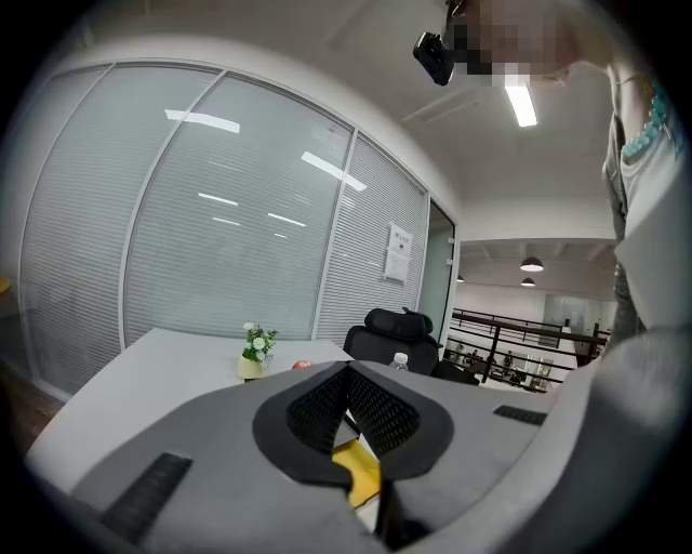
Give me the range from the camera to pixel <454, 194>.
(1) 109.9 centimeters (2) 416.9 centimeters (3) 56.4 centimeters (4) 214.0 centimeters
Answer:
(4) 214.0 centimeters
At what distance from the camera does pixel <251, 256> appear?
(1) 80.0 centimeters (2) 44.5 centimeters
Answer:
(1) 80.0 centimeters
Is pixel <441, 318> or pixel <231, 155> the nearer one?
(1) pixel <441, 318> (2) pixel <231, 155>
Answer:
(2) pixel <231, 155>
